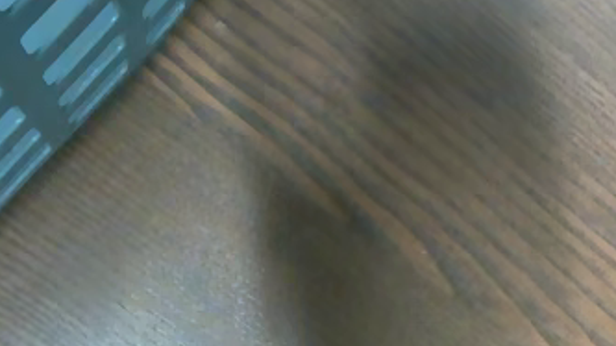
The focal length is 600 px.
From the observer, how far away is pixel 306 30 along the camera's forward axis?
11.40 inches

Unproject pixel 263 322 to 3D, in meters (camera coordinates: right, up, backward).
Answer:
(-0.018, -0.063, -0.255)

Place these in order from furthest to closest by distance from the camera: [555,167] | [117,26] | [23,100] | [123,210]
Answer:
[555,167] → [123,210] → [117,26] → [23,100]

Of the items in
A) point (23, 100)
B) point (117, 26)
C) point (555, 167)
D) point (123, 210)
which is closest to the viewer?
point (23, 100)

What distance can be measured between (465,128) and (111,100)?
15.7 centimetres

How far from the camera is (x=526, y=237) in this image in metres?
0.28

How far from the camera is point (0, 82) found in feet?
0.47

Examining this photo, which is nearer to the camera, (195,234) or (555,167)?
(195,234)

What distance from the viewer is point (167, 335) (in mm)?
249

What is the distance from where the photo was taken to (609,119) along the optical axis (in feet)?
0.99

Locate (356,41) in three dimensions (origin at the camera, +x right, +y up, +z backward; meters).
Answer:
(0.024, 0.062, -0.292)

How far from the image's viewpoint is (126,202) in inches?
10.24

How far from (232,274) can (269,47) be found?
104 mm

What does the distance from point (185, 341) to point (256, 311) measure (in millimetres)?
30

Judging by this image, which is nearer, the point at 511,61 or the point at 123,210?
the point at 123,210

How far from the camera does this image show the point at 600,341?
27.1 centimetres

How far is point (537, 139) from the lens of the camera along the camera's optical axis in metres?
0.29

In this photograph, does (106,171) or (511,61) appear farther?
(511,61)

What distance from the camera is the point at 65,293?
9.79 inches

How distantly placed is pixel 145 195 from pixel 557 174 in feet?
0.63

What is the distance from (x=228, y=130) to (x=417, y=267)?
0.336 feet

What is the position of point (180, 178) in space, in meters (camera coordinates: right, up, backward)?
(-0.052, -0.003, -0.265)

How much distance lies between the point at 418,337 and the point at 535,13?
180mm
